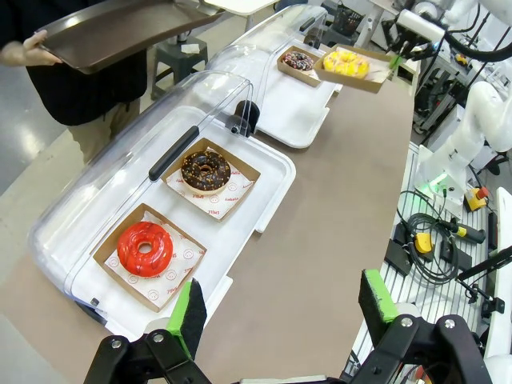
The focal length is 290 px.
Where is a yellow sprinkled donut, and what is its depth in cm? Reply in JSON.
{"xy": [346, 63], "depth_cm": 51.0}
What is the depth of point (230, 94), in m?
0.43
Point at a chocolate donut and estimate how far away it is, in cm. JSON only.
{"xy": [205, 170], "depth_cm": 52.8}
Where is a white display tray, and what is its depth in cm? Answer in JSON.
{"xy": [225, 238], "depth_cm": 50.2}
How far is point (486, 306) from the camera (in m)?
0.66
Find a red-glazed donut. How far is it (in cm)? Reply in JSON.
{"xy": [142, 264], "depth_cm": 41.8}
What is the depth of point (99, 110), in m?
0.71
